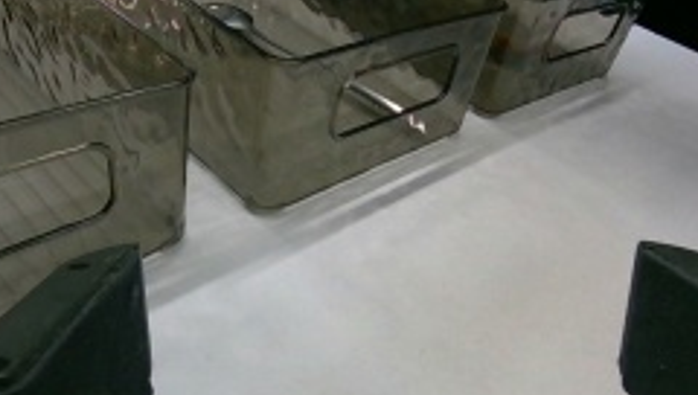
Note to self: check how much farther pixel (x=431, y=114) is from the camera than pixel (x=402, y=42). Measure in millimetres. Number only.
55
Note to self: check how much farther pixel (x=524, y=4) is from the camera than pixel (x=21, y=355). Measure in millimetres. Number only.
285
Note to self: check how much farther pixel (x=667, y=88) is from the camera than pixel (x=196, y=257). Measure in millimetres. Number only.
233
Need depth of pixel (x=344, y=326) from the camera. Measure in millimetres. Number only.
239
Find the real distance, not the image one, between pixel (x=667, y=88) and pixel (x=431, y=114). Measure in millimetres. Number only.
255
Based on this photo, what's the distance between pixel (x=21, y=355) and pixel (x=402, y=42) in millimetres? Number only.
234
